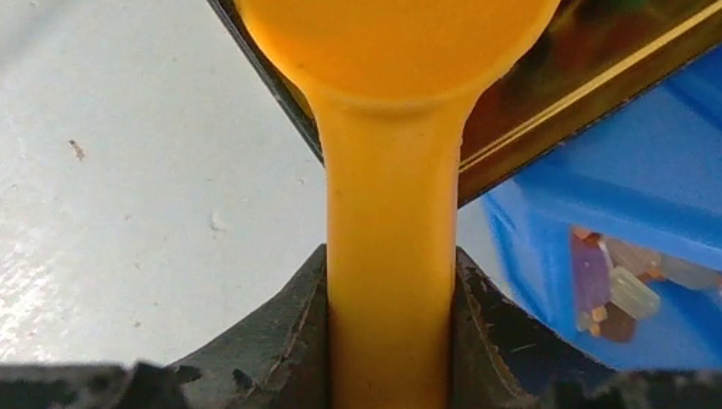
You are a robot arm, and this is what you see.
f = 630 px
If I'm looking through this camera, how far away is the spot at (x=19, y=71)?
14.9cm
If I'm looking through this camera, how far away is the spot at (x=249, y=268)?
23.7cm
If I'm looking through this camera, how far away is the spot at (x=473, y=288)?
10.8cm
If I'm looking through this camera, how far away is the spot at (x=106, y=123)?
16.8cm
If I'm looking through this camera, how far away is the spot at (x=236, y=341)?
9.0cm
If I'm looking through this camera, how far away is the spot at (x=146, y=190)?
19.0cm
